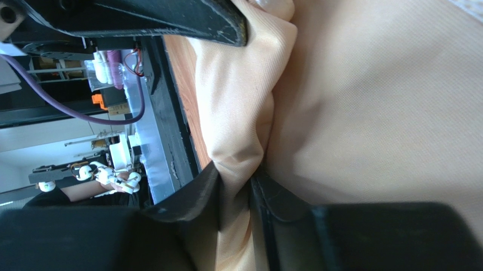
Operator: Tell me the sideways distance I'd have to cover to line up with the cloth seen at <357, 113>. (Unit: centimeters)
Robot: right by 4.2
